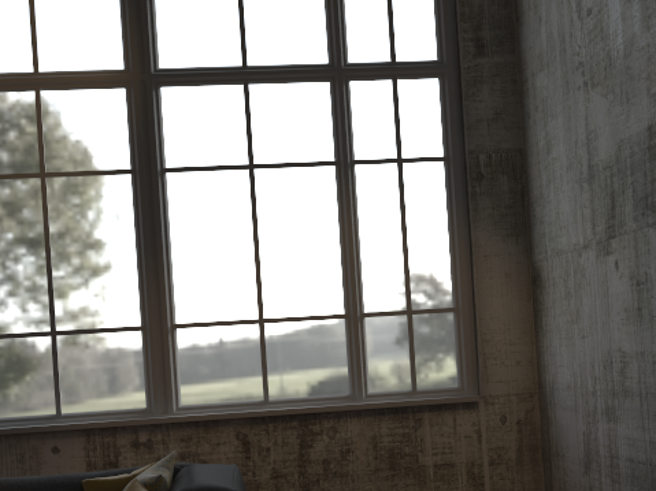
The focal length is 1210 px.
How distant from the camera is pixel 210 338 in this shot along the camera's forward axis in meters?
8.09

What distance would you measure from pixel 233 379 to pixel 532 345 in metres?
2.05

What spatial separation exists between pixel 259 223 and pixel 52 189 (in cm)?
136

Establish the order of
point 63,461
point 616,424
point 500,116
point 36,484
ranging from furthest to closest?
point 500,116
point 63,461
point 616,424
point 36,484

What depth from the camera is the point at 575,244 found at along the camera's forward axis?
7.30 m

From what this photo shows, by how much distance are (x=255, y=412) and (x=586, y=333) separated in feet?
7.34

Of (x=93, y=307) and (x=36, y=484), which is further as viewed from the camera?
(x=93, y=307)

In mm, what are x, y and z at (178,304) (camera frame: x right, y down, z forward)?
(-989, 394, 8094)

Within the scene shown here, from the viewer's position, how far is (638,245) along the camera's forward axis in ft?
20.5

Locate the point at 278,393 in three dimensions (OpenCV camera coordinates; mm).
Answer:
(-332, 991, 8105)

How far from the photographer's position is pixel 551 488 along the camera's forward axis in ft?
26.2

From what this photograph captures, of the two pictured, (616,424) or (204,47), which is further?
(204,47)

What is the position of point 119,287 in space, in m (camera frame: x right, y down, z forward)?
(-1.37, 0.28, 8.07)

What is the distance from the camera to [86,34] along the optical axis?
8207 millimetres

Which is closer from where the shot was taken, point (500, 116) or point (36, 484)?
point (36, 484)

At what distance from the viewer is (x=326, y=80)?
8349 mm

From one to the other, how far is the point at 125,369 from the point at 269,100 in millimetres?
2041

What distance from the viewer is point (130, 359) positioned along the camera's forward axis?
8.02 m

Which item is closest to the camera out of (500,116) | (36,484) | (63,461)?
(36,484)

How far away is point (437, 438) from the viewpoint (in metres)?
8.12

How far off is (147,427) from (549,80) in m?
3.41

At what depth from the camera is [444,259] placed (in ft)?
27.3

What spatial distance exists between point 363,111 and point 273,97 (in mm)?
616
